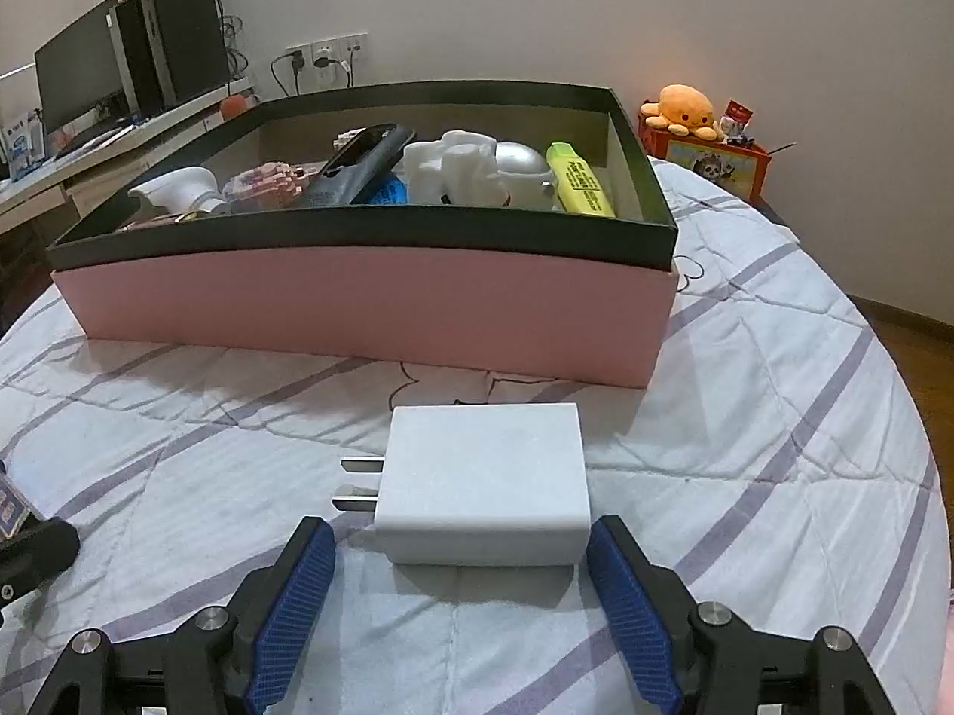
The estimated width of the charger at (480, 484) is 48mm.
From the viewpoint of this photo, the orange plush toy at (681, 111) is 831mm away.
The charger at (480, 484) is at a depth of 105mm.
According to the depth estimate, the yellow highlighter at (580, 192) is 220mm from the camera.
